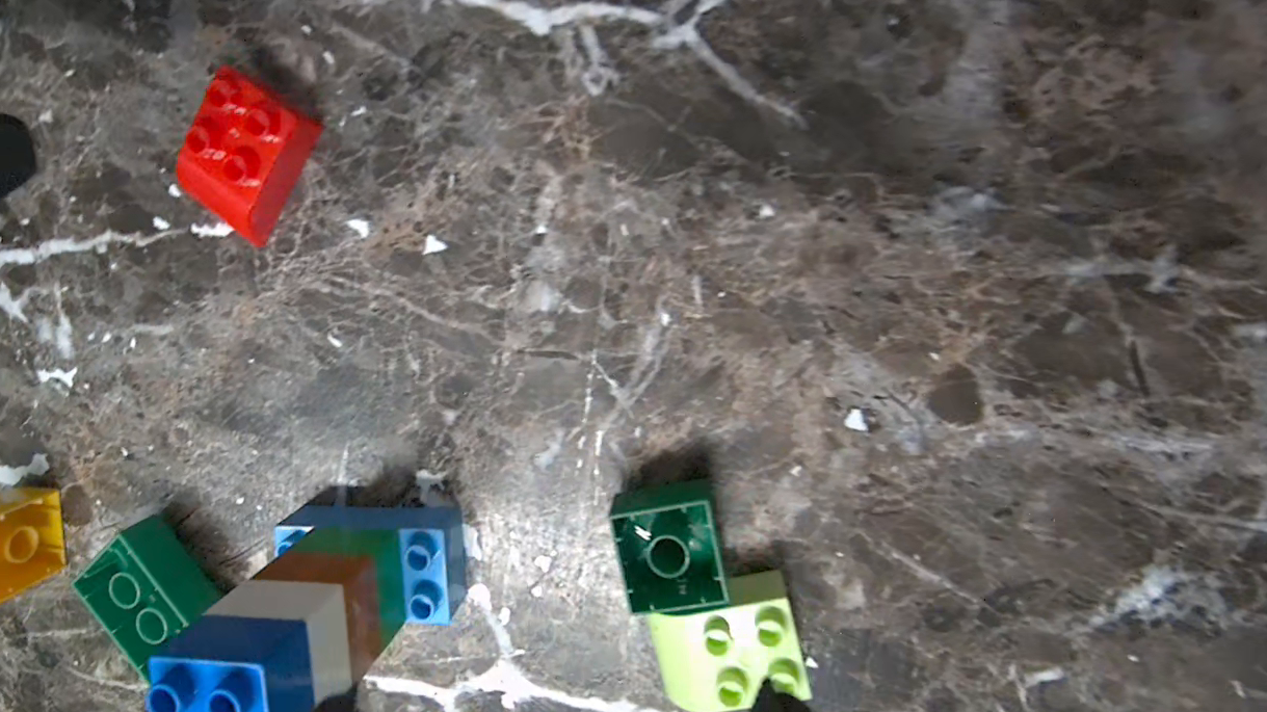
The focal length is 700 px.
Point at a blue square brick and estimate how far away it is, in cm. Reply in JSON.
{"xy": [231, 697], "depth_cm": 16.2}
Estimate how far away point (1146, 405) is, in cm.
20.7
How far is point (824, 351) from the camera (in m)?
0.223
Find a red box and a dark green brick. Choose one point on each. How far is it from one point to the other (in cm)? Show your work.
Red box: pixel (244, 152), depth ≈ 23.1 cm
Dark green brick: pixel (660, 520), depth ≈ 22.1 cm
Offset in the image plane ≈ 17.5 cm
Depth offset = 23.1 - 22.1 = 1.0 cm
Straight-line distance = √(offset in the image plane² + depth offset²) = √(17.5² + 1.0²) = 17.5 cm
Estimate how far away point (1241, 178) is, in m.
0.195
